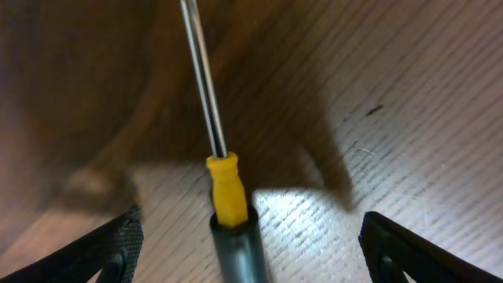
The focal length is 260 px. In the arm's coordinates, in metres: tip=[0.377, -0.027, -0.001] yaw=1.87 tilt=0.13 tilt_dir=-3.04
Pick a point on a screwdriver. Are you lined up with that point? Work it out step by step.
Screwdriver: pixel (234, 227)
Where the gripper would land: (248, 233)
Gap right in the picture ≈ -0.005 m
Gap up in the picture ≈ 0.007 m
Picture right, in the arm's axes = (cos(yaw), sin(yaw)) = (cos(1.87), sin(1.87)) = (-0.295, 0.956)
Picture up, in the arm's axes = (-sin(yaw), cos(yaw)) = (-0.956, -0.295)
Move = gap right × picture right + gap up × picture up = -0.005 × (-0.295, 0.956) + 0.007 × (-0.956, -0.295) = (-0.005, -0.007) m
New position = tip + move = (0.377, -0.027) + (-0.005, -0.007) = (0.372, -0.034) m
Length of the move = √((-0.005)² + (-0.007)²) = 0.009 m
Lined up (within 0.02 m)? 0.009 < 0.02, so yes
